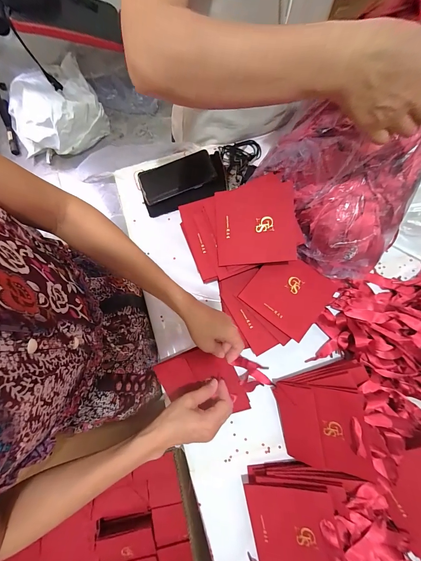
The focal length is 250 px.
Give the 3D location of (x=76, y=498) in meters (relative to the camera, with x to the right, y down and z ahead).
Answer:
(-0.177, 0.286, 0.304)

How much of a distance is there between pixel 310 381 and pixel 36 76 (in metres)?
1.898

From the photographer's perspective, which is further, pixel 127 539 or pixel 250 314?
pixel 127 539

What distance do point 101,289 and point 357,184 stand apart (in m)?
0.456

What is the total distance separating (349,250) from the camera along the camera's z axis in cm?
44.3

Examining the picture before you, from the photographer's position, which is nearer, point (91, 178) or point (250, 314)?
point (250, 314)

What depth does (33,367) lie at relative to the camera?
210 millimetres

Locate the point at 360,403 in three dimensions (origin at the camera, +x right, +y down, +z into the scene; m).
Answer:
(0.228, 0.189, 0.388)

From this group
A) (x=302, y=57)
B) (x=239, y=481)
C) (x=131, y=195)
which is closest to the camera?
(x=302, y=57)

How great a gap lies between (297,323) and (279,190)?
0.247 m

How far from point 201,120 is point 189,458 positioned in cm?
71.5

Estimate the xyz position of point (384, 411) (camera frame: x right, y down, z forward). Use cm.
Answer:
(27.8, 21.3, 40.9)

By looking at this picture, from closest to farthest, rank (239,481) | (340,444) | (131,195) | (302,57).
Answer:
(302,57)
(340,444)
(239,481)
(131,195)

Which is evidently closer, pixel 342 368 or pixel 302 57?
pixel 302 57

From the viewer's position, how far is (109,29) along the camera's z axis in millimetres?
1167

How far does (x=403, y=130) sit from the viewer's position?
29.6cm

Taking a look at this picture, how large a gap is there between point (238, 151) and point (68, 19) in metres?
1.321

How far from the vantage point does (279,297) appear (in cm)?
48.6

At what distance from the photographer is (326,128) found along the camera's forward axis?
425 mm

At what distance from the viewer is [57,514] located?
11.53 inches

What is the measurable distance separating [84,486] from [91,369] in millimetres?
160

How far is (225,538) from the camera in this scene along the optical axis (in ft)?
1.462

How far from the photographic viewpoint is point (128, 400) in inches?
18.39
